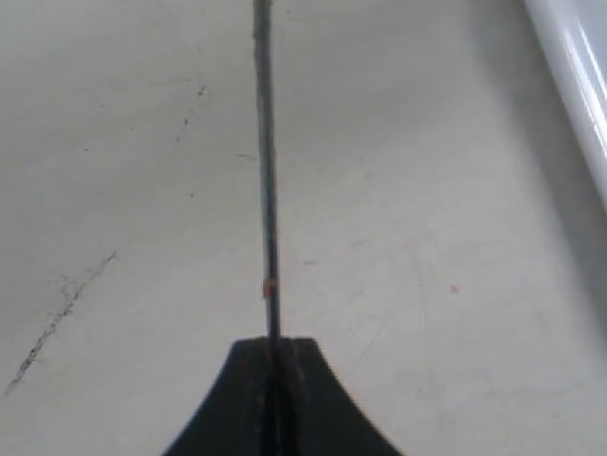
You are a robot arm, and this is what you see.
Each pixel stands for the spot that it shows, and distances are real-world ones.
Measured point to point, the point at 258,119 and the point at 357,372 are 10.1 cm apart.
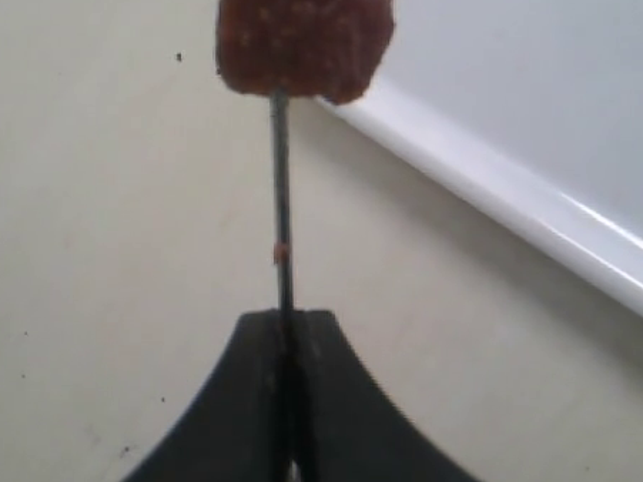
Measured point to point, the point at 578,364 and the point at 245,280 are 10.5 cm apart.
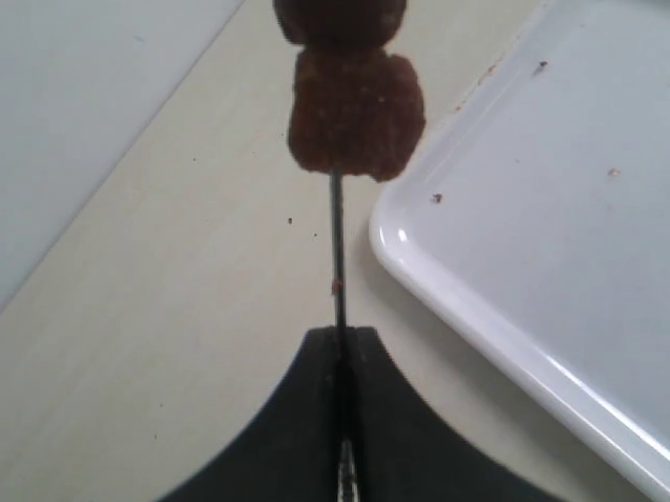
Measured point to point, the point at 503,81 and the point at 632,400 are 15.5 cm apart.
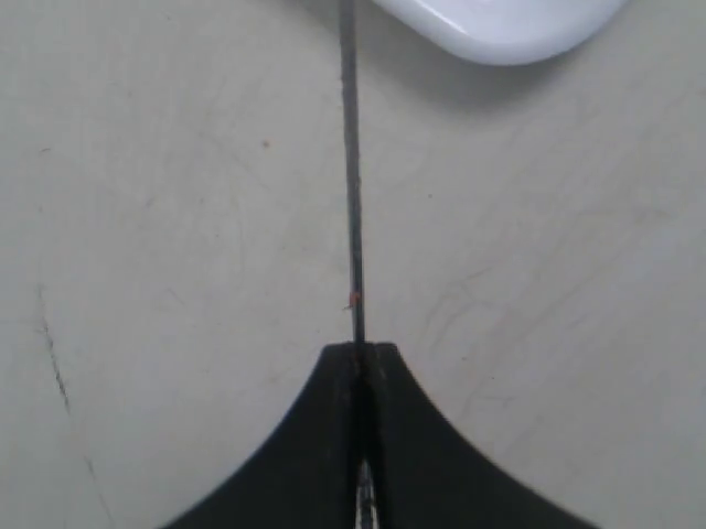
Measured point to point, the point at 652,265 and the point at 410,61 are 9.4 cm apart.
